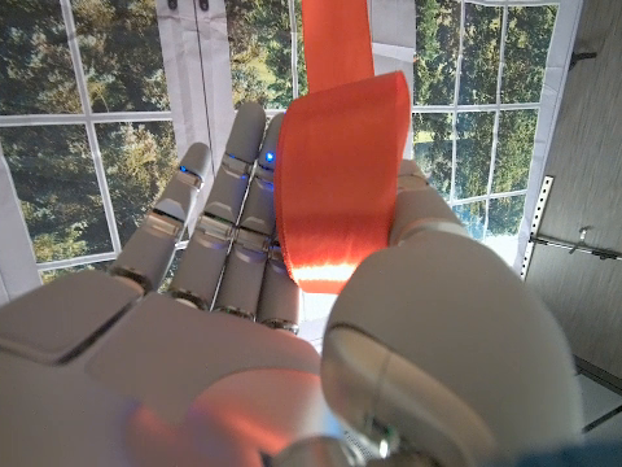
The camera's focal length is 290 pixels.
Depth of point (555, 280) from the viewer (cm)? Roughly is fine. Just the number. 180
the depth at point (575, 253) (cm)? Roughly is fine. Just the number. 170
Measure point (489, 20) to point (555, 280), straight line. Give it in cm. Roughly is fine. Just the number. 161
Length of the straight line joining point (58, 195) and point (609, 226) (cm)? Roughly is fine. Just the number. 215
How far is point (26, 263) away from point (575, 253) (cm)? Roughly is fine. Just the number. 224
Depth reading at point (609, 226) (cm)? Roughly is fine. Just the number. 158
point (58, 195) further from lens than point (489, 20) no
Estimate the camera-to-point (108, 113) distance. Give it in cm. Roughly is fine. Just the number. 40
